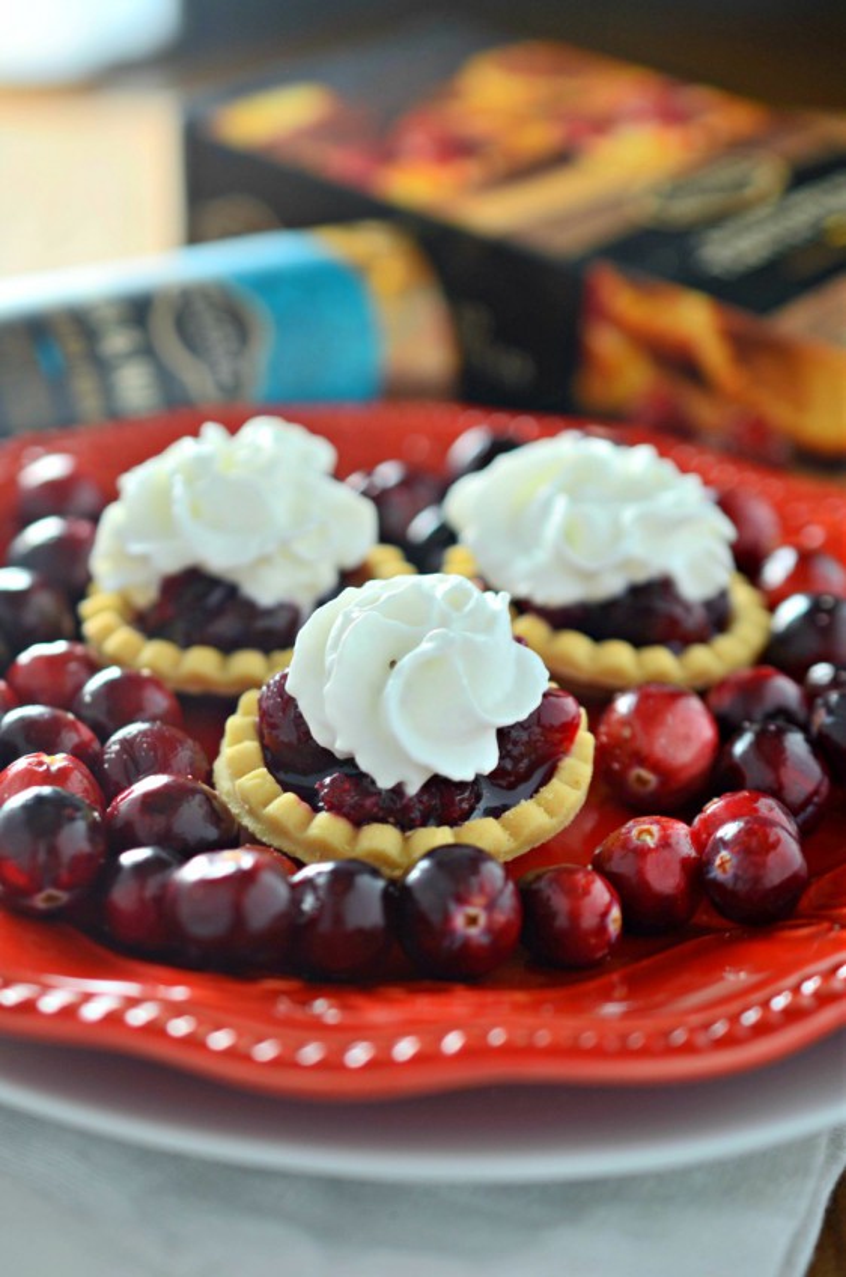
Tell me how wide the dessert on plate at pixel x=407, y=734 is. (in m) roughly 0.050 metres
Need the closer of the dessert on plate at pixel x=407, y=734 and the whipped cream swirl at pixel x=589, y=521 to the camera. the dessert on plate
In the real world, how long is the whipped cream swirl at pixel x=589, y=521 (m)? roughly 0.045 metres
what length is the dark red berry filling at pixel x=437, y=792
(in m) roughly 0.040 metres
